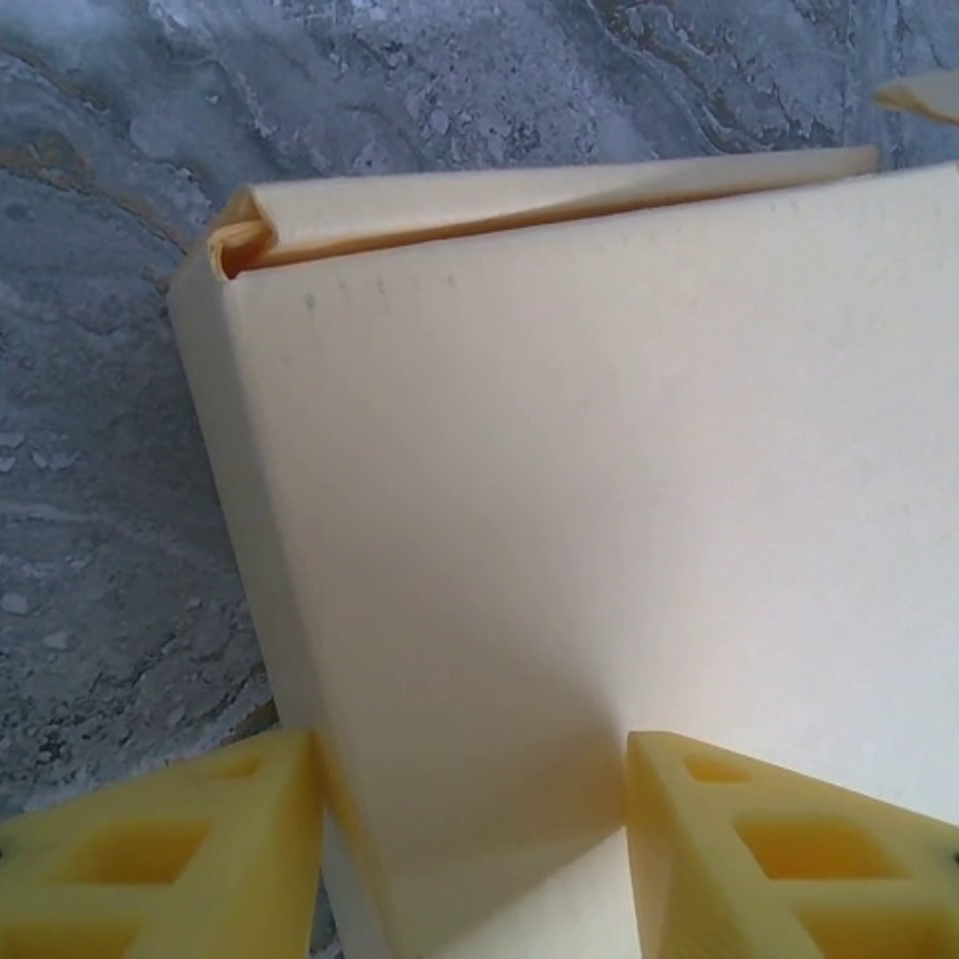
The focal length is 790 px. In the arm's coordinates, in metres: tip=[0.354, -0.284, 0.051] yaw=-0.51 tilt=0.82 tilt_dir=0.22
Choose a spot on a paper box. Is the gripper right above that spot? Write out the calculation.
Paper box: pixel (694, 448)
Spot straight below the gripper: (472, 775)
Gap right in the picture ≈ 0.021 m
Gap up in the picture ≈ 0.039 m
Picture right, in the arm's axes = (cos(yaw), sin(yaw)) = (cos(-0.51), sin(-0.51)) = (0.873, -0.488)
Picture up, in the arm's axes = (-sin(yaw), cos(yaw)) = (0.488, 0.873)
Move = gap right · picture right + gap up · picture up = 0.021 · (0.873, -0.488) + 0.039 · (0.488, 0.873) = (0.037, 0.024) m
New position = tip + move = (0.354, -0.284) + (0.037, 0.024) = (0.391, -0.260) m
Length of the move = √(0.037² + 0.024²) = 0.044 m
Lined up (within 0.02 m)? 0.044 ≥ 0.02, so no
